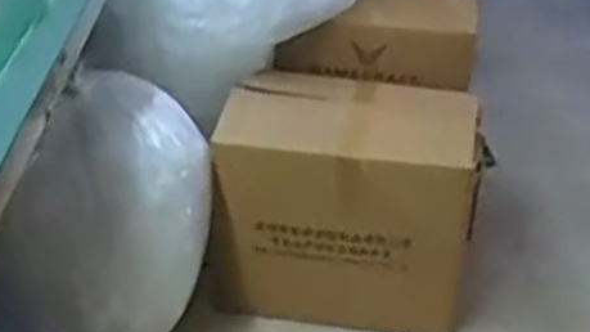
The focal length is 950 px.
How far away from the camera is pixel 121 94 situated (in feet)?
5.44

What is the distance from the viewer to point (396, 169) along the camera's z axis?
177.4cm

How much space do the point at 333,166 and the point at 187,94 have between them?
38.6 centimetres

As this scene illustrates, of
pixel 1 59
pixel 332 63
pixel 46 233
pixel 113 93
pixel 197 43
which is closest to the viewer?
pixel 1 59

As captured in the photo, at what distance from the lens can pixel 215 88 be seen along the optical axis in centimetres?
194.1

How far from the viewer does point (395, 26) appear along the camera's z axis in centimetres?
231.8

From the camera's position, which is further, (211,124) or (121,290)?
(211,124)

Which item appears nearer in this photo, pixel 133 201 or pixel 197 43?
pixel 133 201

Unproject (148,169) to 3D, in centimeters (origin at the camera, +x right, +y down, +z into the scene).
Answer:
(-23.5, 0.5, 154.2)

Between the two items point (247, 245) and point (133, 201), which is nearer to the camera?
point (133, 201)

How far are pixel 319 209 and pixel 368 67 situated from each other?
410 mm

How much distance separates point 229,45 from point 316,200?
35.3cm

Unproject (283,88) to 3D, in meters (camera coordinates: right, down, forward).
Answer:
(-0.024, -0.161, 1.979)

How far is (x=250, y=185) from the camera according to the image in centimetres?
182.8

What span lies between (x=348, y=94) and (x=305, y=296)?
1.412 ft

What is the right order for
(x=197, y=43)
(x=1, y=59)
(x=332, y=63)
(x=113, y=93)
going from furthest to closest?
1. (x=332, y=63)
2. (x=197, y=43)
3. (x=113, y=93)
4. (x=1, y=59)

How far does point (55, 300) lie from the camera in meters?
1.50

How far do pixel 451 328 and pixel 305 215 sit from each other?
422 millimetres

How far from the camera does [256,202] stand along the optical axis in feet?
6.06

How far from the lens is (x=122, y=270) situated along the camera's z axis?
155.4cm

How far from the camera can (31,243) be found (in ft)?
4.87

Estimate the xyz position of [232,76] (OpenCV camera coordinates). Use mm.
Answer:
(-126, -179, 1927)

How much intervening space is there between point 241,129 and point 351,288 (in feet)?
1.33
